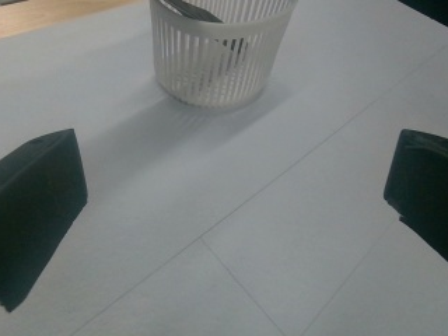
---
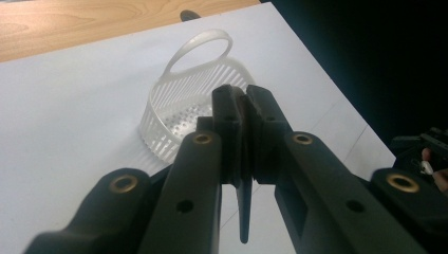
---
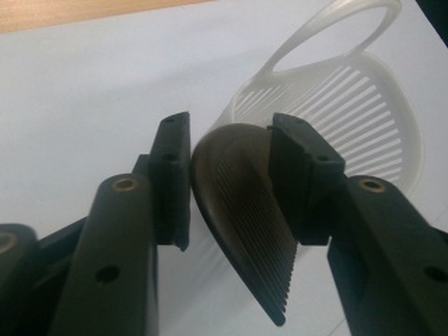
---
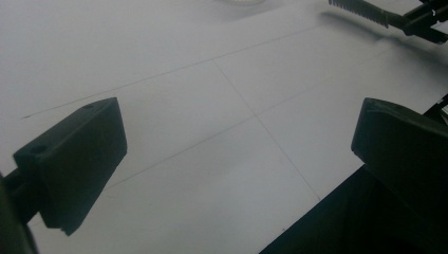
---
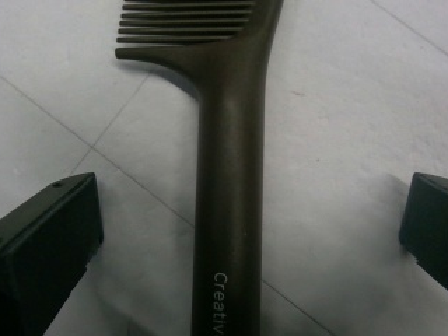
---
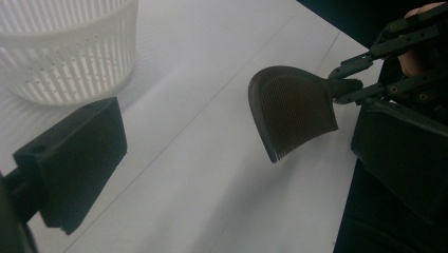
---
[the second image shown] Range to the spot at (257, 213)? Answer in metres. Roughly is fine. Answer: 0.32 meters
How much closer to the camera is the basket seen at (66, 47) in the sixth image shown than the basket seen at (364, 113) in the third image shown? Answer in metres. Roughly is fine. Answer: 0.07 meters
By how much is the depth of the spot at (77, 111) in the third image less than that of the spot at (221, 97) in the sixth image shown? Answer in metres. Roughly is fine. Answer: 0.08 meters
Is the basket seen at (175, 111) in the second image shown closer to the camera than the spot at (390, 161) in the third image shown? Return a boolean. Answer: false
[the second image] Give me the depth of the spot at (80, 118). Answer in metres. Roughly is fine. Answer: 0.26 meters
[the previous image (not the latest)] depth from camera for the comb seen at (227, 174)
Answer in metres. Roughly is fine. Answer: 0.08 meters
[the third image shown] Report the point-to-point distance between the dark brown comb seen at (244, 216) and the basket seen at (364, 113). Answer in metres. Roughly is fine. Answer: 0.18 meters
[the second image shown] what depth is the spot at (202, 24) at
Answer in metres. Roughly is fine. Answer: 0.42 meters
